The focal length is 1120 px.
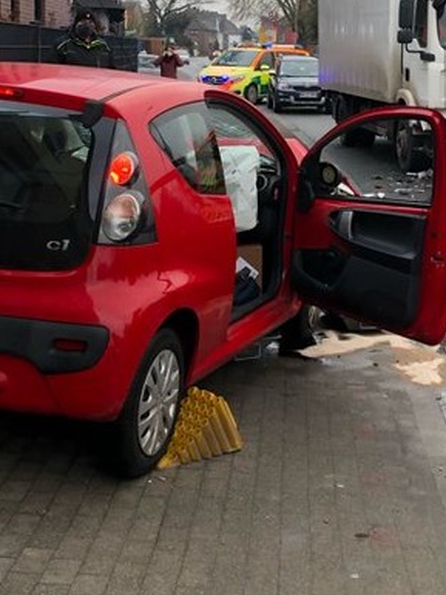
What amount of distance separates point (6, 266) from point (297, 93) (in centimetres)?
2637

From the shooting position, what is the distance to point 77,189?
13.7 ft

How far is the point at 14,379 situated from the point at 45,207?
2.04 feet

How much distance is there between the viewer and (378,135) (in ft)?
30.6

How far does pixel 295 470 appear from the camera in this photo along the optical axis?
15.2 ft

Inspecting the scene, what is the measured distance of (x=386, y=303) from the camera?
5021mm

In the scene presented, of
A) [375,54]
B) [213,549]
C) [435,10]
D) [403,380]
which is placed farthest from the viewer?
[375,54]

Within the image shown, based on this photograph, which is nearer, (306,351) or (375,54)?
(306,351)

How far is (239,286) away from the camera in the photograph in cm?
558

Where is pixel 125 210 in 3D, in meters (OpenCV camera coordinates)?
(-0.36, -0.32, 4.22)

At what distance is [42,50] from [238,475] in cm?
1290

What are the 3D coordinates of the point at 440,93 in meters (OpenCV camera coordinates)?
(2.80, -2.61, 14.14)

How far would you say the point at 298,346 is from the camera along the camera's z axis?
6412mm

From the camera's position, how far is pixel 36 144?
4.26 metres

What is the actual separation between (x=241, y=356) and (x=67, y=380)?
2.29 meters

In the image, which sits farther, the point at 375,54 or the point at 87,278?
the point at 375,54

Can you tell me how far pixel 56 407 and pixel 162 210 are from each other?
84cm

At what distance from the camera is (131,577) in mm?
3717

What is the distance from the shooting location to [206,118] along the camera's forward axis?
16.8 ft

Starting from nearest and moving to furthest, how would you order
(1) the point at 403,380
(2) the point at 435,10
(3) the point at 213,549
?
1. (3) the point at 213,549
2. (1) the point at 403,380
3. (2) the point at 435,10

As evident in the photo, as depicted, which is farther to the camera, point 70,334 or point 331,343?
point 331,343

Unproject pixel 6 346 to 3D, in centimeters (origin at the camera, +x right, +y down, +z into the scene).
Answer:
(-76, 17, 411)

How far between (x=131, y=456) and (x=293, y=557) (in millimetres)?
813
